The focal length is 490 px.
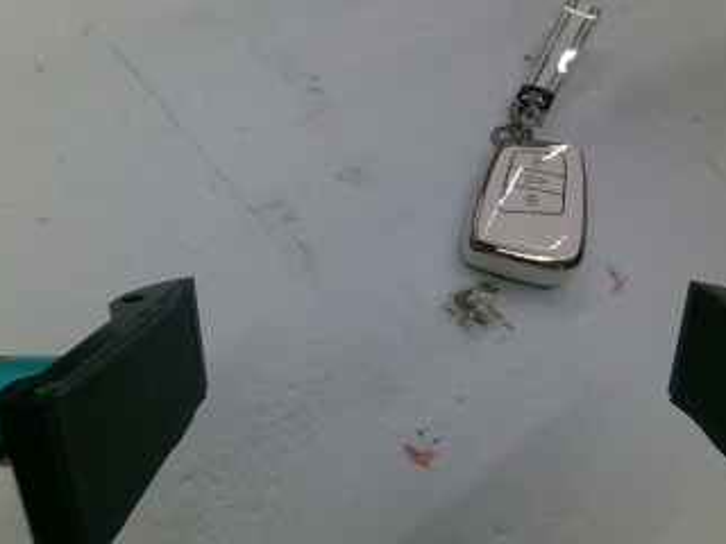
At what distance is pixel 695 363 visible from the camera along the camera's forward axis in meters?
0.088

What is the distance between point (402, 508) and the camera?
0.431 feet

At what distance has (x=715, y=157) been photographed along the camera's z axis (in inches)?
8.63

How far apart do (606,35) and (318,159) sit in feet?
0.634

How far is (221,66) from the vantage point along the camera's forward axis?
9.14 inches

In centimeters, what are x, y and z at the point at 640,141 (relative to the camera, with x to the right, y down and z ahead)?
(12.9, -6.1, 22.2)

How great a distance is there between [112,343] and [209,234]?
0.376 ft

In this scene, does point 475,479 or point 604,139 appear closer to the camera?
point 475,479

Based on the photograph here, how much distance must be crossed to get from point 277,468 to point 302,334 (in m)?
0.041

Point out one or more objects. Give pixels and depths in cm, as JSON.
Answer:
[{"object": "fob", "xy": [527, 211], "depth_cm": 17.1}]

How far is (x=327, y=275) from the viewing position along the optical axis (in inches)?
6.75

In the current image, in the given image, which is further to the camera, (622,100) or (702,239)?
(622,100)

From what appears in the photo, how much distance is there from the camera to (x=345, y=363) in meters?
0.154

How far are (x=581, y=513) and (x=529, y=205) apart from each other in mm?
100

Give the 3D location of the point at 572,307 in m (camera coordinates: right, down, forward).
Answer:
(0.074, 0.012, 0.169)

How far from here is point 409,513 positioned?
0.131 meters

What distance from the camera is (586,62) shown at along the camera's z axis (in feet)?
0.836
